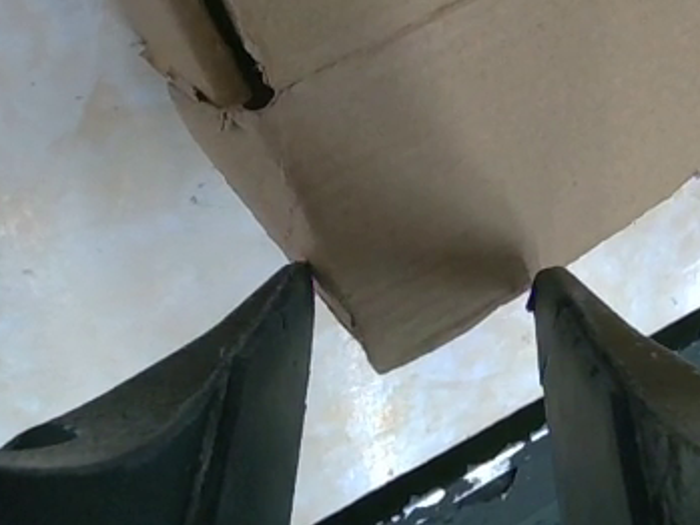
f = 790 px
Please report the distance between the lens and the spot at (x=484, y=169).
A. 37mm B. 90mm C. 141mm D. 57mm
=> C
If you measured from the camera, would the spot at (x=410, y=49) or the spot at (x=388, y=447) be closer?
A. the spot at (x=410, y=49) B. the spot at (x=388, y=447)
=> A
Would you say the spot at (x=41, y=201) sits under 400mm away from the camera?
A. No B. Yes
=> B
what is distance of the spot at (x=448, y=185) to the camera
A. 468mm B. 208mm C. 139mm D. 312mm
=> C
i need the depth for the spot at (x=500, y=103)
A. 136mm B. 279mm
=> A
